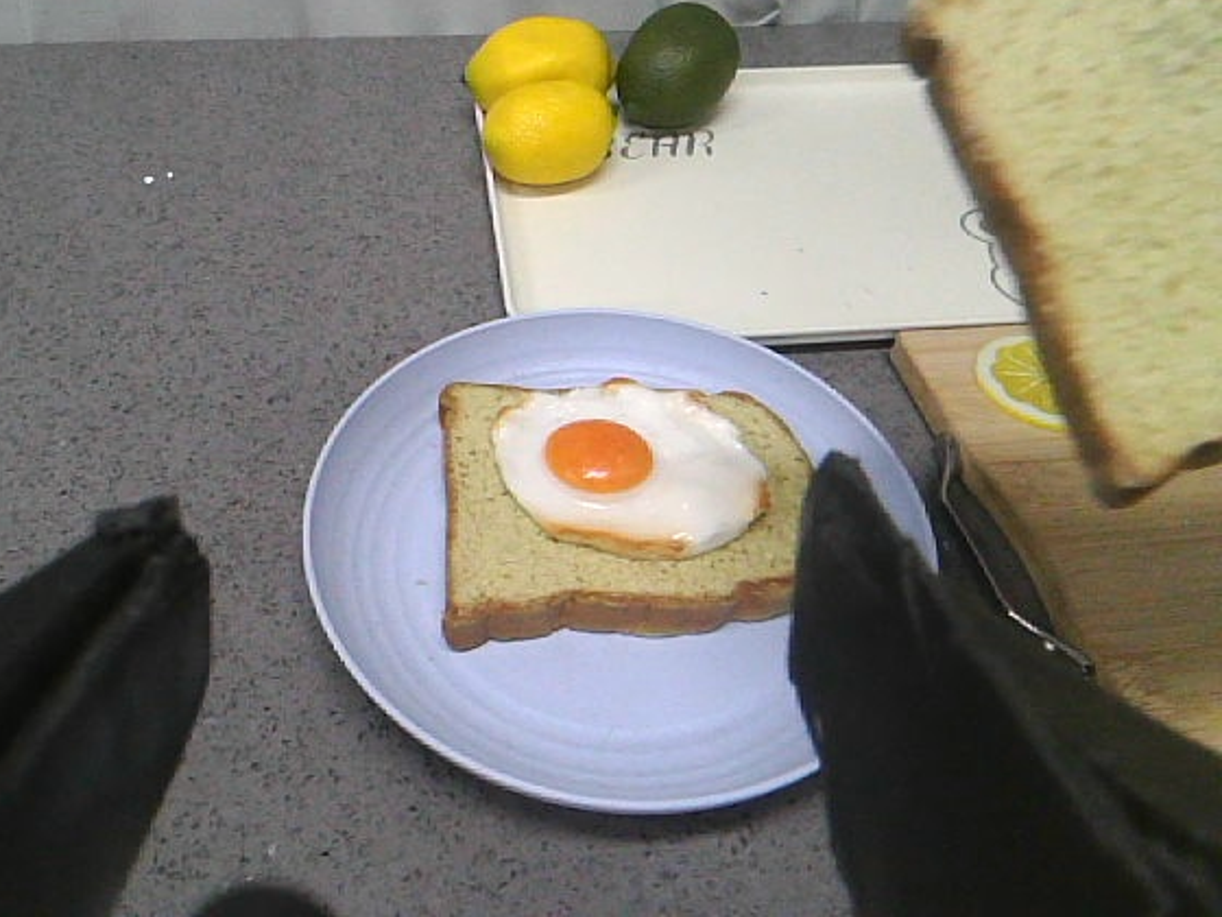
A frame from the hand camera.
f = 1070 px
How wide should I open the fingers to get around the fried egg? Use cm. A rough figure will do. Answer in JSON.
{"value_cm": 10}
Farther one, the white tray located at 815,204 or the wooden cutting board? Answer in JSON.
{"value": "white tray"}
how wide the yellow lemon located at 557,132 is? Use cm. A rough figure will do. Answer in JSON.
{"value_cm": 7}
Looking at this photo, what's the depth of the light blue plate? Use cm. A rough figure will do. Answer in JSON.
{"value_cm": 35}
